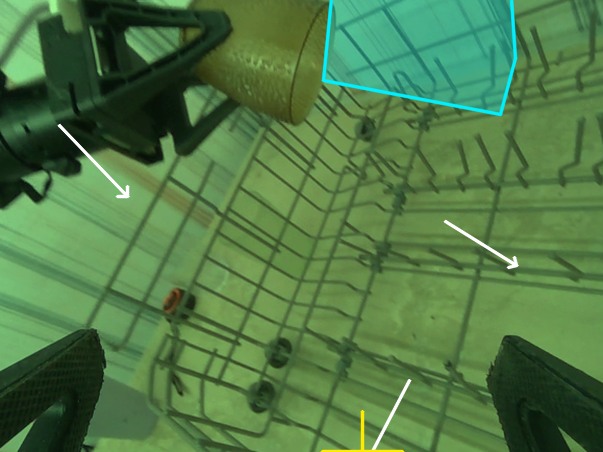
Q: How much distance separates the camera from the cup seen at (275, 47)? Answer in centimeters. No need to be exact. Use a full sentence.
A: Relative to the camera, the cup seen at (275, 47) sits at a depth of 21 cm.
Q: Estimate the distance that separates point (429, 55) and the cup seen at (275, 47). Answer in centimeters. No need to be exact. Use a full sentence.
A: The vector from point (429, 55) to the cup seen at (275, 47) has a length of 46 cm.
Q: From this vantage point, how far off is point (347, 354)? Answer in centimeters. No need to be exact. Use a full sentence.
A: From the viewpoint of this photo, point (347, 354) is 40 cm away.
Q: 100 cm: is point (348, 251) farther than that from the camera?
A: no
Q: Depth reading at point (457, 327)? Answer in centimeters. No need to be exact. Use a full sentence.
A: The range from the camera to point (457, 327) is 38 cm.
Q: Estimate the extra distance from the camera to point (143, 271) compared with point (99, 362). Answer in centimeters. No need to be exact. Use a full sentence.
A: The difference in camera distance, point (143, 271) minus point (99, 362), is 71 cm.
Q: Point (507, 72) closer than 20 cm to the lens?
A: no
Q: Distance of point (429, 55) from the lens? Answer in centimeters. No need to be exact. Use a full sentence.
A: The scene depth at point (429, 55) is 60 cm.
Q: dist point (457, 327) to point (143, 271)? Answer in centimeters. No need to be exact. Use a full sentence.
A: The Euclidean distance from point (457, 327) to point (143, 271) measures 62 cm.
